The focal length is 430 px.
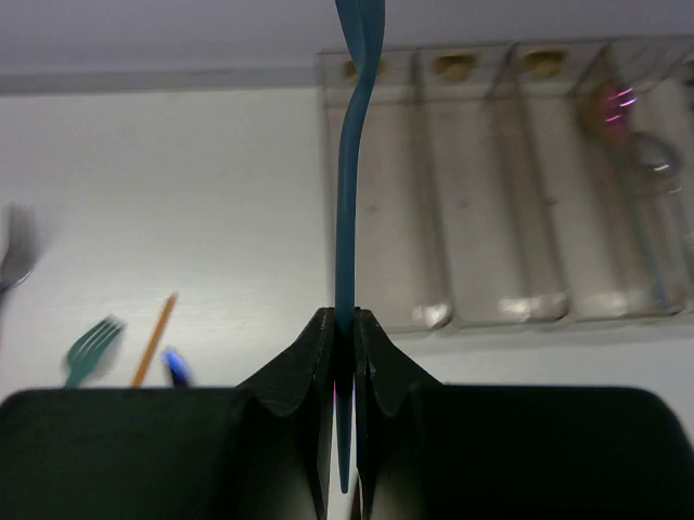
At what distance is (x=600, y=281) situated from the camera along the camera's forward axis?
13.63 inches

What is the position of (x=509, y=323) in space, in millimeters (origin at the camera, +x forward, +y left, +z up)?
(337, -131, -52)

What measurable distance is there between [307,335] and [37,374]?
0.319 metres

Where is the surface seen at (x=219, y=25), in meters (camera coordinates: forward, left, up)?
(0.377, 0.110, 0.208)

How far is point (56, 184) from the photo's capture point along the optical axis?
1.232 ft

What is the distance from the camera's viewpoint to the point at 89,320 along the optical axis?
339 millimetres

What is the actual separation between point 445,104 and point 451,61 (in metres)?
0.039

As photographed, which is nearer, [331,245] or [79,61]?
[331,245]

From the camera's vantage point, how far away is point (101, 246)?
35.8cm

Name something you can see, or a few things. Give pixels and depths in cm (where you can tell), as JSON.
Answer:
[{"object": "blue-teal utensil", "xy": [349, 163]}, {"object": "containers", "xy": [493, 312], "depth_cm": 34.1}]

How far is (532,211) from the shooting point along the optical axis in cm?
36.6

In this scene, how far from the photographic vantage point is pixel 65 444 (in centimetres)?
3.1

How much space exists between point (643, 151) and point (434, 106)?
19.0cm

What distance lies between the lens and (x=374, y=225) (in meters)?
0.363

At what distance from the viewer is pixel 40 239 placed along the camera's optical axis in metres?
0.360

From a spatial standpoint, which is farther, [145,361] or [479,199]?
[479,199]

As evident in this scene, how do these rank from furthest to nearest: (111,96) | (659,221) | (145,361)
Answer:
(111,96) > (659,221) > (145,361)

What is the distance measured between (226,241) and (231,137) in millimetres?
102
